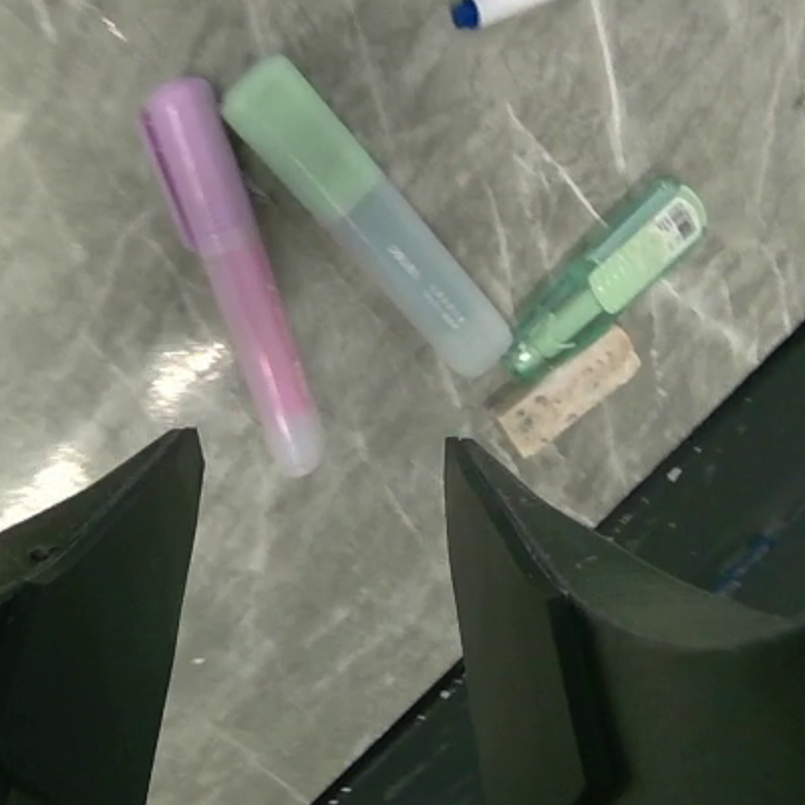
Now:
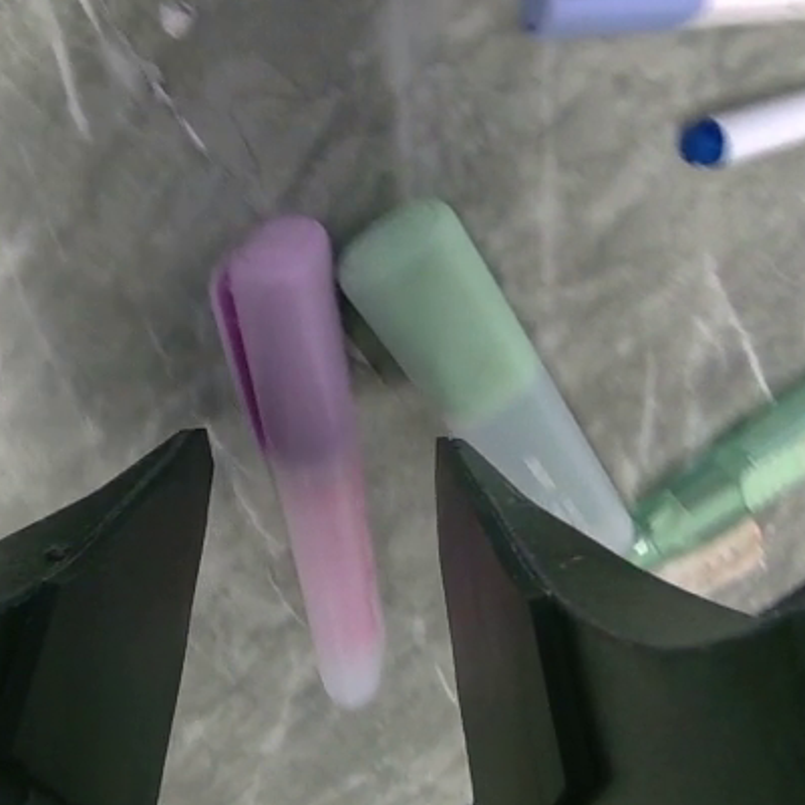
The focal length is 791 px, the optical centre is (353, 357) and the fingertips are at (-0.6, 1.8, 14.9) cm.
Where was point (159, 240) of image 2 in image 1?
[107, 107]
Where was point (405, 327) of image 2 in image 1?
[267, 137]
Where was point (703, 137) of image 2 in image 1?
[464, 9]
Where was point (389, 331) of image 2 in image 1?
[260, 145]
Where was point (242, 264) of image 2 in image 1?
[153, 101]
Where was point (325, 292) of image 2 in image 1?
[212, 119]
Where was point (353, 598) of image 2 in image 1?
[277, 366]
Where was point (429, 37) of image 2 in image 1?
out of view
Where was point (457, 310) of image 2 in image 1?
[300, 121]
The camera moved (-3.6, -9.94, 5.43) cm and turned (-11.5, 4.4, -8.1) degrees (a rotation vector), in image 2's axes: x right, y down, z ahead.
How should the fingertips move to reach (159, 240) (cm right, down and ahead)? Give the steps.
In image 1: (107, 107)
Lens distortion: small
Without the rotation = (107, 107) rotated by (11.5, -4.4, 8.1) degrees = (66, -134)
Disparity in y = -134 - 240 = -374 px
Pixels from centre = -134 - 357 = -491 px
Depth = (focal length * move down - pixels from centre * move ahead) / disparity = (791 * (-9.94) - (-491) * 5.43) / (-374) = (-7862.54 - (-2666.13)) / (-374) = -5196.41 / (-374) = 13.9 cm
Right of the camera = (x - centre x) * depth / focal length = (159 - 353) * 13.9 / 791 = -3.4 cm
Down from the camera = (y - centre y) * depth / focal length = (240 - 357) * 13.9 / 791 = -2.1 cm
From the fingertips = (right, down, depth) - fingertips = (-3.4, -2.1, 13.9) - (-0.6, 1.8, 14.9) = (-2.8, -3.9, -1.0) cm
Between the fingers? no
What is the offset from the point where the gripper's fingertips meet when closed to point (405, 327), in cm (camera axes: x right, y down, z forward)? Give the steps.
In image 1: (267, 137)
Lens distortion: small
Without the rotation = (267, 137) rotated by (11.5, -4.4, 8.1) degrees = (242, -66)
Disparity in y = -66 - 327 = -393 px
Pixels from centre = -66 - 357 = -423 px
Depth = (focal length * move down - pixels from centre * move ahead) / disparity = (791 * (-9.94) - (-423) * 5.43) / (-393) = (-7862.54 - (-2296.89)) / (-393) = -5565.65 / (-393) = 14.2 cm
Right of the camera = (x - centre x) * depth / focal length = (405 - 353) * 14.2 / 791 = 0.9 cm
Down from the camera = (y - centre y) * depth / focal length = (327 - 357) * 14.2 / 791 = -0.5 cm
From the fingertips = (right, down, depth) - fingertips = (0.9, -0.5, 14.2) - (-0.6, 1.8, 14.9) = (1.5, -2.3, -0.7) cm
Between the fingers? no
